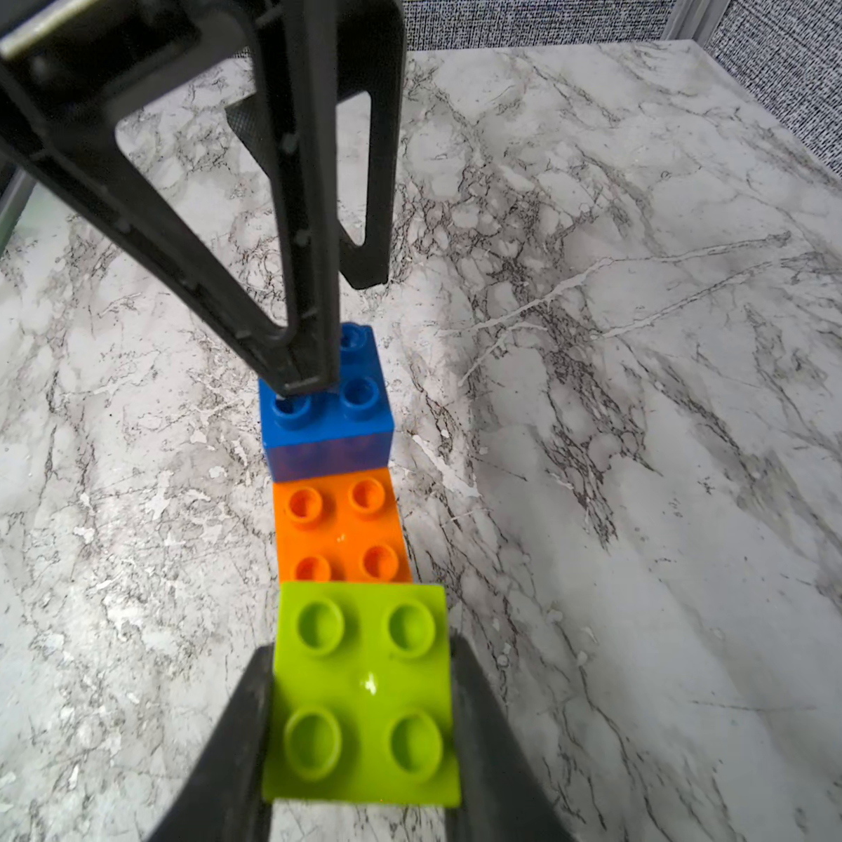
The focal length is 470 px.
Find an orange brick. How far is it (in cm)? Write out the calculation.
Position in the image: (337, 518)
Edges: (277, 541), (400, 524)
Size in the image = √((400 - 277)² + (541 - 524)²) = 124 px
Actual size ≈ 3.1 cm
Depth = focal length · actual size / size in the image = 470 · 3.1 / 124 = 11.8 cm
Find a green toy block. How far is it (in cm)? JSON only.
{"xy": [361, 711], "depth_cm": 8.0}
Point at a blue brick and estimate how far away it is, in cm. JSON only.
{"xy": [328, 431], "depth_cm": 11.2}
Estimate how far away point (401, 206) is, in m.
0.39
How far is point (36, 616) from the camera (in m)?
0.23
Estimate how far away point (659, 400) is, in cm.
29.0
